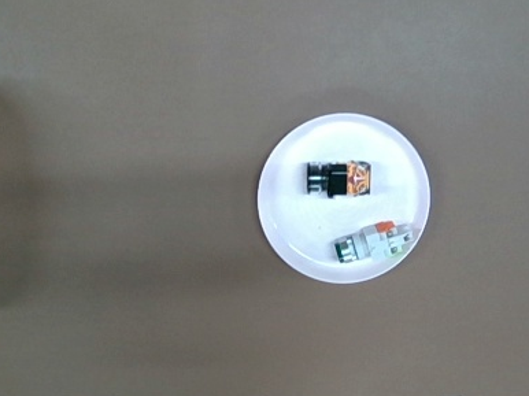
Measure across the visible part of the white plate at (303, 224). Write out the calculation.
True span ~ 18.5 cm
Edge pixels: (258, 198), (429, 198)
Apparent span = 429 - 258 = 171 px
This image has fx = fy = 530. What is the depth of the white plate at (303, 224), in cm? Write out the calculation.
Depth = focal length * true span / apparent span = 530 * 18.5 / 171 = 57.3 cm
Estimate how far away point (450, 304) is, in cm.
61.2
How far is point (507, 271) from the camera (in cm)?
60.5
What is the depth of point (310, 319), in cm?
61.4
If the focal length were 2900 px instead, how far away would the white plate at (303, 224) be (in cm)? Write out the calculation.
Depth = focal length * true span / apparent span = 2900 * 18.5 / 171 = 313.7 cm
